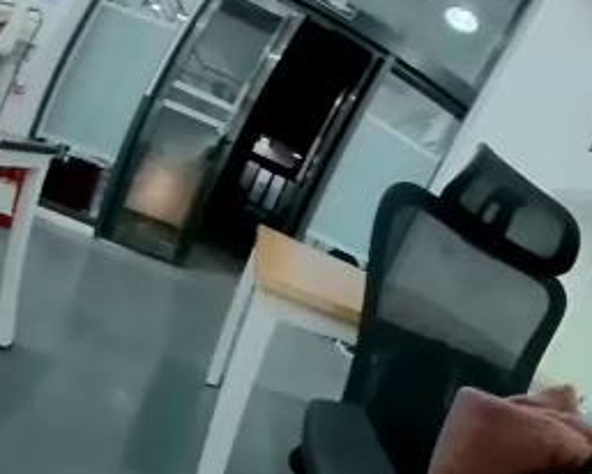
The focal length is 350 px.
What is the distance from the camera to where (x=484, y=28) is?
3190 mm

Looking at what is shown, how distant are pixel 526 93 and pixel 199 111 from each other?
2.876 meters

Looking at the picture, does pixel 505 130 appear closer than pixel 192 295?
No

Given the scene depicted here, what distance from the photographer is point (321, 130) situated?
3.187 m

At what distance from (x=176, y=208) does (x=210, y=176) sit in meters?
0.384

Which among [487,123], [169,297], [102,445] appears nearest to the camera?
[102,445]

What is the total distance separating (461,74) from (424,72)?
1.483 feet

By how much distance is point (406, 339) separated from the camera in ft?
1.839

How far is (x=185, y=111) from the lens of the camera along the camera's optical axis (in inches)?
119.52

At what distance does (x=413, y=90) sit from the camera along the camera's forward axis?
3.197m

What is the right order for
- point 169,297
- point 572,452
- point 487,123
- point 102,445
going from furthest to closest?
point 487,123 → point 169,297 → point 102,445 → point 572,452

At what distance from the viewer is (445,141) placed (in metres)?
3.258

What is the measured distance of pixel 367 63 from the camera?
3.127m

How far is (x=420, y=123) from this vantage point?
10.586ft

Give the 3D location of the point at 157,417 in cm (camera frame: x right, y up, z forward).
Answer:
(-53.0, -60.2, 117.3)

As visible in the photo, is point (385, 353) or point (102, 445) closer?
point (385, 353)

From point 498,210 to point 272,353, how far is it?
5.822 feet

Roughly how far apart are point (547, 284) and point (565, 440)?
2.293 feet

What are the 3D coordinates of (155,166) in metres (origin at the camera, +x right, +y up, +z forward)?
(-1.148, 0.595, 3.062)

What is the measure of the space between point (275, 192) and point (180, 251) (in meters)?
0.943

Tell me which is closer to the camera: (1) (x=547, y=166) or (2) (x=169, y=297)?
(2) (x=169, y=297)

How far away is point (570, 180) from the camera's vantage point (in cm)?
289.5

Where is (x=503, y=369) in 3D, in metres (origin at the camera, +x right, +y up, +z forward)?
(0.421, -0.261, 0.597)
